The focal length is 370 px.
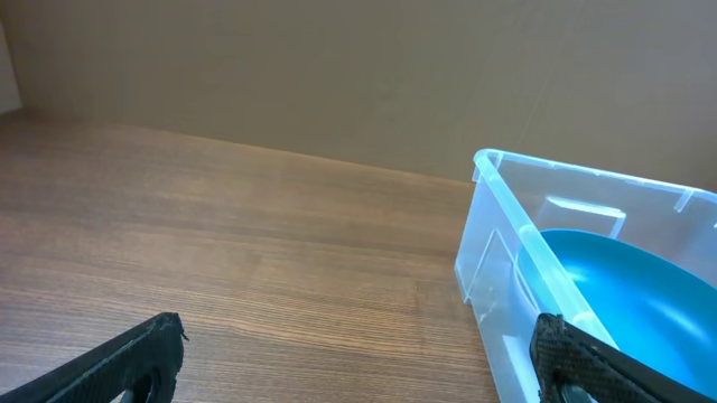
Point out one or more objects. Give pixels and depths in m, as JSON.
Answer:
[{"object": "plain tan wall", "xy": [336, 67], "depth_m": 0.549}]

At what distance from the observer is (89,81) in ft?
1.86

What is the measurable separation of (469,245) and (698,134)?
0.51 meters

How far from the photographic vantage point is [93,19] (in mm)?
523

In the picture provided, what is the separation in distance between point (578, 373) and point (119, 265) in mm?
364

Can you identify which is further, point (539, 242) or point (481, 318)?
point (481, 318)

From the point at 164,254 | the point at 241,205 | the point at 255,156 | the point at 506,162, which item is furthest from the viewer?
the point at 255,156

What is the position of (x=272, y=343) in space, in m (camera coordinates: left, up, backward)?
(0.069, -0.112, -0.289)

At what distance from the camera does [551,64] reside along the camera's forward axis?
21.01 inches

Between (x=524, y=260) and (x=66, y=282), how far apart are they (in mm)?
360

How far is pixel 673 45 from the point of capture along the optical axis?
51.4 centimetres

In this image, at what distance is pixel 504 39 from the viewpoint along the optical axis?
519 millimetres

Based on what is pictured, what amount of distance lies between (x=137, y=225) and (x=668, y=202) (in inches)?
22.35

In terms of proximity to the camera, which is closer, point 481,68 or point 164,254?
point 164,254

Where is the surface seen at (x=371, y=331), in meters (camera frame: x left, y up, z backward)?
(-0.011, -0.113, -0.317)

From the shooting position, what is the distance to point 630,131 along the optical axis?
0.58m

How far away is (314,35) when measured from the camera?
0.53m

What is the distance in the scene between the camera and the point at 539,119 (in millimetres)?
577
